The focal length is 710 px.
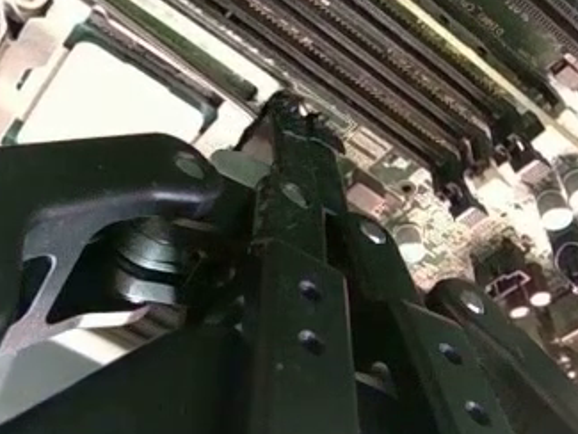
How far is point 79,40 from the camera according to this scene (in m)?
0.170

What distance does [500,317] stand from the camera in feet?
0.389

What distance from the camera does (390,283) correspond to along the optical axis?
0.367 ft

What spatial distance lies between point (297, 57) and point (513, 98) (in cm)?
5.5

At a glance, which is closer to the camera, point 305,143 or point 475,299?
point 475,299

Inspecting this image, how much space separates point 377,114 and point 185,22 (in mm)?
54

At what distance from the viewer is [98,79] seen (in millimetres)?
174

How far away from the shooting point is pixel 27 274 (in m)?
0.090

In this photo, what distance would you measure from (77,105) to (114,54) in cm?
1.9

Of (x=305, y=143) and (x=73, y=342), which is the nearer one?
(x=305, y=143)

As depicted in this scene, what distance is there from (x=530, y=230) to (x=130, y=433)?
169 mm

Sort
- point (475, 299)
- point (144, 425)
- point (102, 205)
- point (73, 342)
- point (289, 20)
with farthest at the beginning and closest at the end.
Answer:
point (73, 342), point (289, 20), point (475, 299), point (102, 205), point (144, 425)

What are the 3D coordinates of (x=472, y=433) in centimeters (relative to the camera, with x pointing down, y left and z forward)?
(2.4, -2.0, 8.0)

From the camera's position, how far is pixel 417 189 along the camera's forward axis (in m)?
0.204

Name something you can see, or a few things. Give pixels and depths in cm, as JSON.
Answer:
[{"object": "cpu", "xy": [111, 100], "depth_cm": 17.8}]

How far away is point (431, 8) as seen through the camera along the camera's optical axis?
6.52 inches

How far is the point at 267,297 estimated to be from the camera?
8.6cm

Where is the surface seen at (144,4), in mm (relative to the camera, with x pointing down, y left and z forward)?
(-52, 35, 168)
